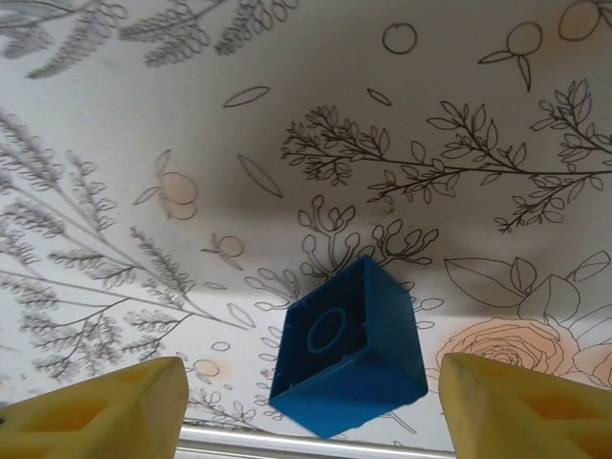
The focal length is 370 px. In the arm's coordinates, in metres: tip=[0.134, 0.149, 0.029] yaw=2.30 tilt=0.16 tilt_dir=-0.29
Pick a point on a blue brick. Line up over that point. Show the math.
Blue brick: at (349, 365)
Spot straight below the gripper: (313, 371)
Offset right in the picture ≈ 0.009 m
Offset up in the picture ≈ 0.015 m
Picture right, in the arm's axes = (cos(yaw), sin(yaw)) = (cos(2.30), sin(2.30)) = (-0.666, 0.746)
Picture up, in the arm's axes = (-sin(yaw), cos(yaw)) = (-0.746, -0.666)
Move = offset right × picture right + offset up × picture up = 0.009 × (-0.666, 0.746) + 0.015 × (-0.746, -0.666) = (-0.017, -0.003) m
New position = tip + move = (0.134, 0.149) + (-0.017, -0.003) = (0.117, 0.146) m
Length of the move = √((-0.017)² + (-0.003)²) = 0.017 m
Lined up before moving (within 0.02 m)? 0.017 < 0.02, so yes
